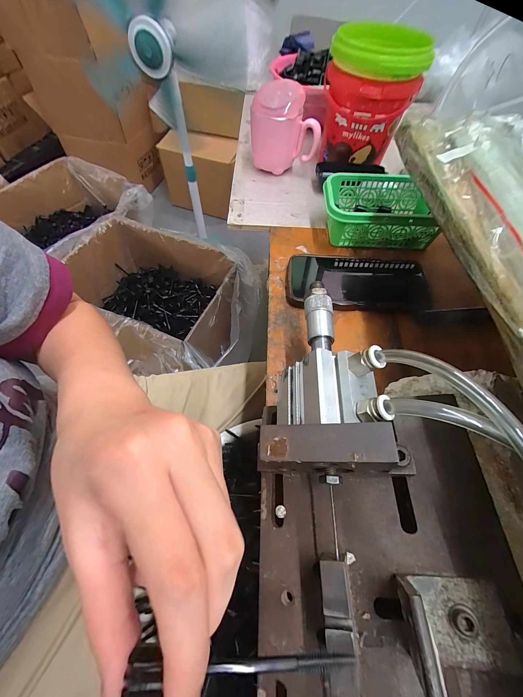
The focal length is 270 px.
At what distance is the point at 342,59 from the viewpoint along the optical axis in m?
0.35

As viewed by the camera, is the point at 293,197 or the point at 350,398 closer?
the point at 350,398

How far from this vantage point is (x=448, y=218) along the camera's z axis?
198mm

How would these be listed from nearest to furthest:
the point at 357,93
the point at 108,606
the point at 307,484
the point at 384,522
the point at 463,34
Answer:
1. the point at 108,606
2. the point at 384,522
3. the point at 307,484
4. the point at 357,93
5. the point at 463,34

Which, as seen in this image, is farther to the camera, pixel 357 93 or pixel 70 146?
pixel 70 146

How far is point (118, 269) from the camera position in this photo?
87.5 cm

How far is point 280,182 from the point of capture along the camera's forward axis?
1.465ft

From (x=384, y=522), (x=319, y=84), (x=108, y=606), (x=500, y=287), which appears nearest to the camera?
(x=108, y=606)

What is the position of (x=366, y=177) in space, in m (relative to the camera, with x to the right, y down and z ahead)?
(0.143, -0.233, 0.364)

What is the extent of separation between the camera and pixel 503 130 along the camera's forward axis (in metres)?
0.23

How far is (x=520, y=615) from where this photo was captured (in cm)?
13.9

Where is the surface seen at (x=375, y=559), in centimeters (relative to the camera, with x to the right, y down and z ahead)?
(7.0, 13.0, 16.5)

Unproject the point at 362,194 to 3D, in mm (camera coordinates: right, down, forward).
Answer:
(141, -216, 375)

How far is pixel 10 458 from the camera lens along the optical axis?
0.18 metres

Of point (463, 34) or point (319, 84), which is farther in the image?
point (463, 34)

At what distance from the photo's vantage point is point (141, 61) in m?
0.70

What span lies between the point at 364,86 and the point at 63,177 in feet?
3.85

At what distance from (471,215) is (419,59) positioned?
31.4 centimetres

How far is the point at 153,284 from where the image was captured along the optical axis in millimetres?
821

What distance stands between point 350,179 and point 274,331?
0.802 ft

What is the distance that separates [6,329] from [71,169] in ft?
3.90

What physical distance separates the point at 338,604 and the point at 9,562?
247 mm

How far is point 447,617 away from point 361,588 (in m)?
0.04
